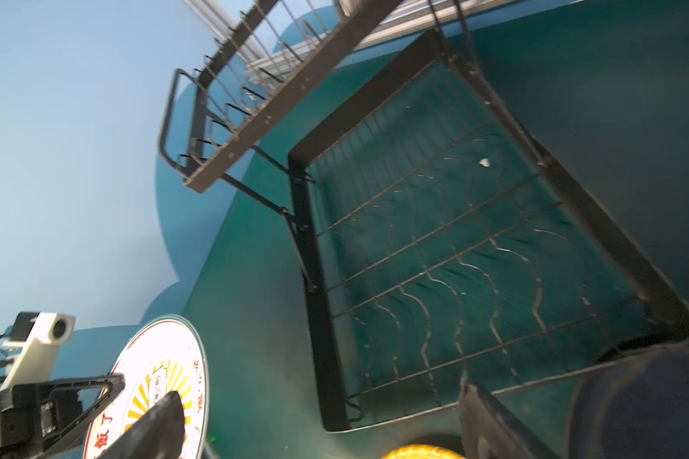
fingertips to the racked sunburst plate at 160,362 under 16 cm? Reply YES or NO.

NO

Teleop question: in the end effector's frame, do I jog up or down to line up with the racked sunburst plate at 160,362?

down

